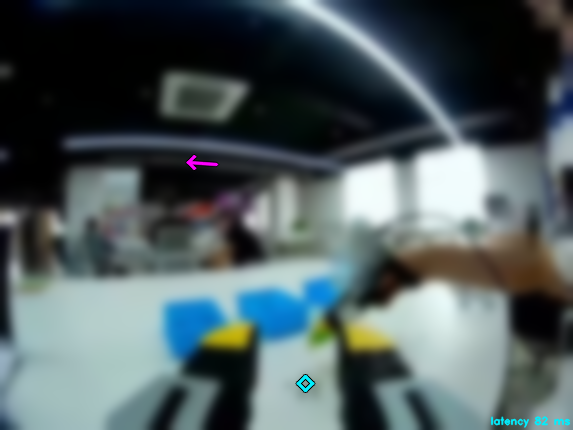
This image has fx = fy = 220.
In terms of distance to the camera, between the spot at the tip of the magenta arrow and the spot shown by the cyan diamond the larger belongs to the spot at the tip of the magenta arrow.
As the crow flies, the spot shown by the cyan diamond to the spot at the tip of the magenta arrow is 17.1 ft.
